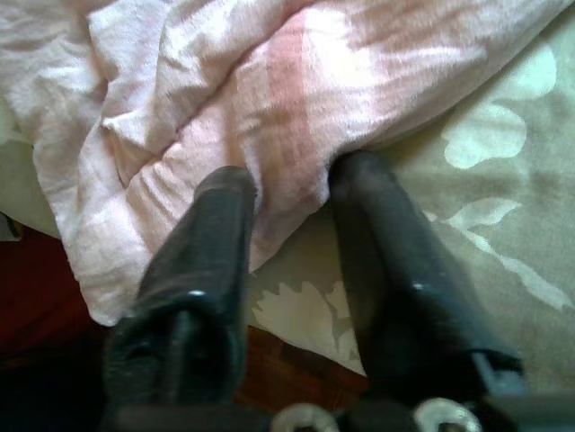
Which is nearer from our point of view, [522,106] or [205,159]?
[522,106]

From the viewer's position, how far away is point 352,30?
0.09m

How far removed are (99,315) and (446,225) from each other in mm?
127

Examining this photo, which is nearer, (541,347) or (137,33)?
(541,347)

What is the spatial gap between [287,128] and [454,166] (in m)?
0.04

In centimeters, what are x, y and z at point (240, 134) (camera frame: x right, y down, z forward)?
(-1.1, -2.2, 9.8)

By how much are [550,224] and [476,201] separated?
1.6 cm

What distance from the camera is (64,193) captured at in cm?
15.3

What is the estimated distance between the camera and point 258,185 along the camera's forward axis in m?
0.10

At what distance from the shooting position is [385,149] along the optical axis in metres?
0.09

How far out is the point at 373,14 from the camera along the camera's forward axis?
0.270 ft

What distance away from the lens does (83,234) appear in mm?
138

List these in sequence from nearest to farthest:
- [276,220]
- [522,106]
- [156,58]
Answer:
[522,106]
[276,220]
[156,58]

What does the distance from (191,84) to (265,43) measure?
0.03 metres

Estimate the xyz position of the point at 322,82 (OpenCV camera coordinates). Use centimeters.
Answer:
(1.0, -3.1, 8.5)

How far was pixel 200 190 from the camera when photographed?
8.1cm

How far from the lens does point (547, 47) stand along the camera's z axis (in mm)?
78

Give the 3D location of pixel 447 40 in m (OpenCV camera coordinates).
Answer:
(0.037, -0.039, 0.079)

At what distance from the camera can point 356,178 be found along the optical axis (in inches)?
3.13

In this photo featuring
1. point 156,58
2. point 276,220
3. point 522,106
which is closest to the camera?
point 522,106

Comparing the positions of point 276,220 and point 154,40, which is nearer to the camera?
point 276,220

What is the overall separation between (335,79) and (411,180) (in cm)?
3.1
